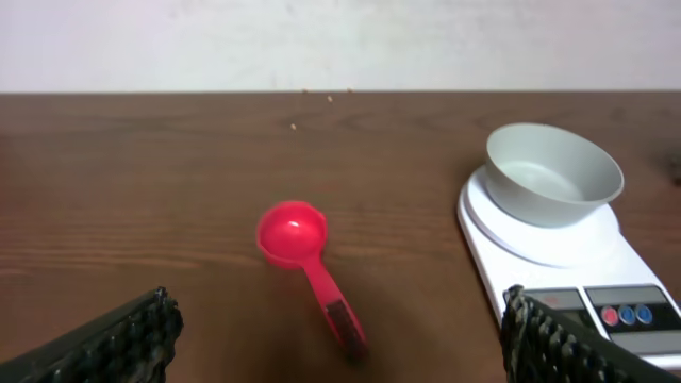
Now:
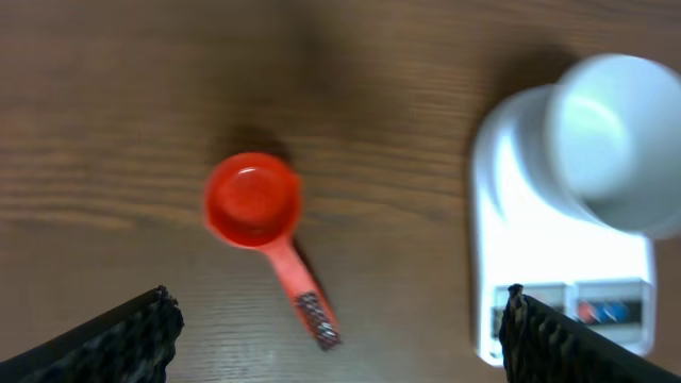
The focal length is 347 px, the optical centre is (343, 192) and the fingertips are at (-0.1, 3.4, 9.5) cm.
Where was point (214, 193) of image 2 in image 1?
[264, 227]
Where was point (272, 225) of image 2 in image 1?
[307, 247]
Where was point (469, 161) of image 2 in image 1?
[458, 219]
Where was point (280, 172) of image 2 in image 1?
[313, 215]
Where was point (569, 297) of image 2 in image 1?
[586, 301]
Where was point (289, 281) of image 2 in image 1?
[321, 289]
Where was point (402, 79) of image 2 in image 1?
[395, 178]
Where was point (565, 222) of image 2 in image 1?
[549, 237]
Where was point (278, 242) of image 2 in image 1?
[311, 258]
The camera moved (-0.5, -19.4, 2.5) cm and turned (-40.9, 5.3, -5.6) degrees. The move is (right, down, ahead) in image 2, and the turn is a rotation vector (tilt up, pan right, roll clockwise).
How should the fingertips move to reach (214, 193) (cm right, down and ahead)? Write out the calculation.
In image 1: (264, 227)
Lens distortion: small
Corrected for the turn = (264, 227) rotated by (40.9, -5.3, 5.6) degrees = (216, -69)
Shift in y = -69 − 193 = -262 px
Pixels from centre = -69 − 192 = -261 px
Depth = (focal length × move down − pixels from centre × move ahead) / shift = (347 × (-19.4) − (-261) × 2.5) / (-262) = (-6731.8 − (-652.5)) / (-262) = -6079.3 / (-262) = 23.2 cm
Right of the camera = (x − centre x) × depth / focal length = (214 − 343) × 23.2 / 347 = -8.6 cm
Down from the camera = (y − centre y) × depth / focal length = (193 − 192) × 23.2 / 347 = 0.1 cm
Offset = (right, down, depth) − fingertips = (-8.6, 0.1, 23.2) − (-0.1, 3.4, 9.5) = (-8.5, -3.3, 13.7) cm
Between the fingers? no
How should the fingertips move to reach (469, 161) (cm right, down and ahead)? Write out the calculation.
In image 1: (458, 219)
Lens distortion: small
Corrected for the turn = (458, 219) rotated by (40.9, -5.3, 5.6) degrees = (453, -47)
Shift in y = -47 − 161 = -208 px
Pixels from centre = -47 − 192 = -239 px
Depth = (focal length × move down − pixels from centre × move ahead) / shift = (347 × (-19.4) − (-239) × 2.5) / (-208) = (-6731.8 − (-597.5)) / (-208) = -6134.3 / (-208) = 29.5 cm
Right of the camera = (x − centre x) × depth / focal length = (469 − 343) × 29.5 / 347 = 10.7 cm
Down from the camera = (y − centre y) × depth / focal length = (161 − 192) × 29.5 / 347 = -2.6 cm
Offset = (right, down, depth) − fingertips = (10.7, -2.6, 29.5) − (-0.1, 3.4, 9.5) = (10.8, -6.0, 20.0) cm
Between the fingers? no
